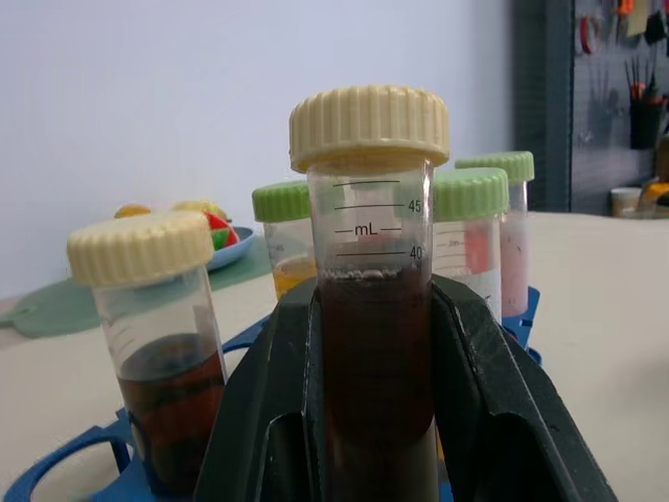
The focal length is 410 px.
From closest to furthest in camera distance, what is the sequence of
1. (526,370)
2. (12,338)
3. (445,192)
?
(526,370)
(445,192)
(12,338)

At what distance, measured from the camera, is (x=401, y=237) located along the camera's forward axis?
0.078 meters

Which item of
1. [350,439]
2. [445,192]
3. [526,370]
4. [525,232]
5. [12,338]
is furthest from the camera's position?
[12,338]

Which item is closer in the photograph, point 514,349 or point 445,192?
point 514,349

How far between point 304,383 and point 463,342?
2.7 centimetres

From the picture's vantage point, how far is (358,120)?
0.073 metres

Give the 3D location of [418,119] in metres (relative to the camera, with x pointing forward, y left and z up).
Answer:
(0.075, -0.015, 0.024)

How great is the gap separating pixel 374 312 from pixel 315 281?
1.8 cm

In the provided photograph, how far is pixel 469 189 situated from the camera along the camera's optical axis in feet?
0.388

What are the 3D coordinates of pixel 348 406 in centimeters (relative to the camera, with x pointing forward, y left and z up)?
(8.3, -0.3, -3.1)

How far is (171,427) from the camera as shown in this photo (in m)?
0.112

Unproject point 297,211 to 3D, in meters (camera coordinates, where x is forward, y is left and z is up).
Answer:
(0.157, 0.014, 0.016)

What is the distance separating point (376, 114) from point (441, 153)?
1.6 cm

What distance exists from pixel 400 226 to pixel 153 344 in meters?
0.072

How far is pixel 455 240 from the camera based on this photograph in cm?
12.3

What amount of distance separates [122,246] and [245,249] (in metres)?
0.446

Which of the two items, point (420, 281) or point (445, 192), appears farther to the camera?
point (445, 192)

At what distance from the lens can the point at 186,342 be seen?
0.112m

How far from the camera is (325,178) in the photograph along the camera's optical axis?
8.1cm

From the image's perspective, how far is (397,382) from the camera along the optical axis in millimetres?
80

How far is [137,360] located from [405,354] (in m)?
0.071

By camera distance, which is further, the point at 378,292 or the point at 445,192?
the point at 445,192

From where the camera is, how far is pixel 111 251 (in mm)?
94
